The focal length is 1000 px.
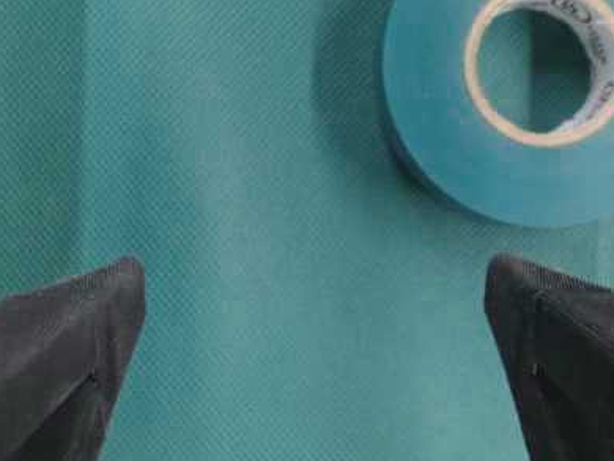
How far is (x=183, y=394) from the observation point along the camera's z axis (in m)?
0.23

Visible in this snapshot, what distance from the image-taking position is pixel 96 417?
14.9 cm

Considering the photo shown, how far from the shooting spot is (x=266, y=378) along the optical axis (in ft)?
0.75

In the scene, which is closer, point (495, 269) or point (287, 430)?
point (495, 269)

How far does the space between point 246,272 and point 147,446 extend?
0.149 ft

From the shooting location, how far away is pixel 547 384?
0.459 ft

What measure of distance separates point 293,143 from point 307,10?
3.1 cm

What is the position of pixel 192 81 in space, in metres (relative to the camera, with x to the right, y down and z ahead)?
(-0.026, -0.034, 0.229)

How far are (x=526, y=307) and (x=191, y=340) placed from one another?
0.342 feet

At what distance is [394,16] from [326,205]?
0.04m

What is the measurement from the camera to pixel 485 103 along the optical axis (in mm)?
216

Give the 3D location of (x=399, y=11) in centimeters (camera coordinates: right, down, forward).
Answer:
(2.0, -4.7, 21.5)

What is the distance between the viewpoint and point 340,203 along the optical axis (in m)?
0.23

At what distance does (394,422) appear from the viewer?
23.2 centimetres

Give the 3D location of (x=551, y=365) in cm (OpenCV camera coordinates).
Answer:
(3.2, 1.8, 13.2)

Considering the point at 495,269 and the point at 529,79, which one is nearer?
the point at 495,269

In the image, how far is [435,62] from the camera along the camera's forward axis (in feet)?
0.71

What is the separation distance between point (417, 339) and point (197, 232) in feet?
0.18

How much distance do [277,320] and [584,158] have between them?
0.251 feet

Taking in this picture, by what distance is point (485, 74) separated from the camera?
235 millimetres
